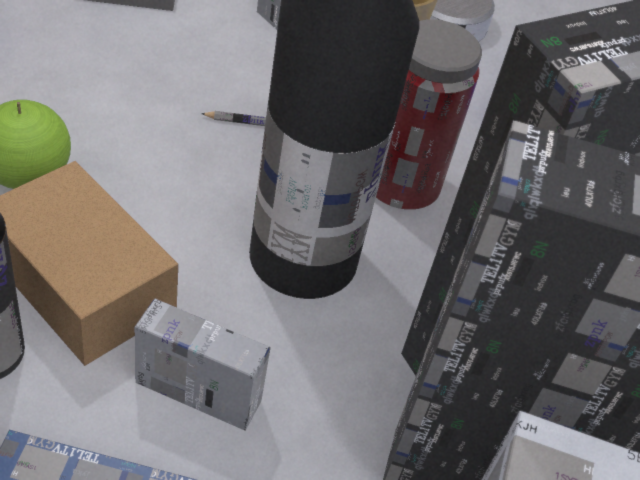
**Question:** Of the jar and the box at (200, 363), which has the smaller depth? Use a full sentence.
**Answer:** Looking at the jar and the box at (200, 363), what sits nearer the lens is the box.

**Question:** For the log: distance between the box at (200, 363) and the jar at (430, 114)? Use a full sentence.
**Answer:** The distance from the box at (200, 363) to the jar at (430, 114) is 10.4 inches.

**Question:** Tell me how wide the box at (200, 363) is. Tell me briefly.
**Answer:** For the box at (200, 363), the width is 3.6 inches.

